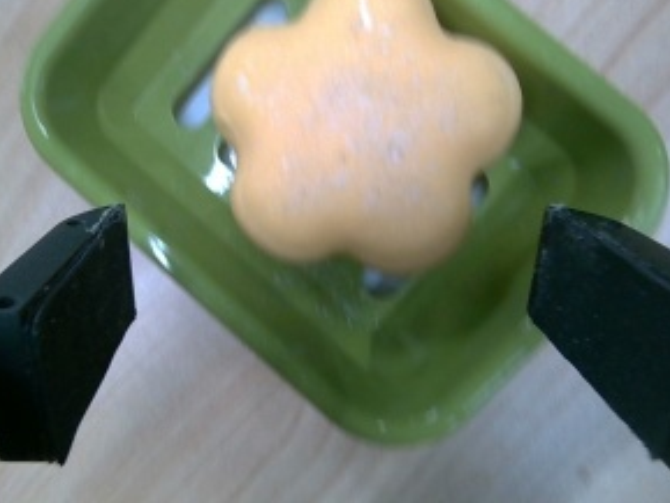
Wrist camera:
> Set the gripper width for the orange flower-shaped soap: how wide is it?
[a] 245 millimeters
[b] 58 millimeters
[c] 28 millimeters
[d] 119 millimeters
[b]
> Depth-wise, which is further back, the orange flower-shaped soap or the green tray?
[a] the green tray
[b] the orange flower-shaped soap
[a]
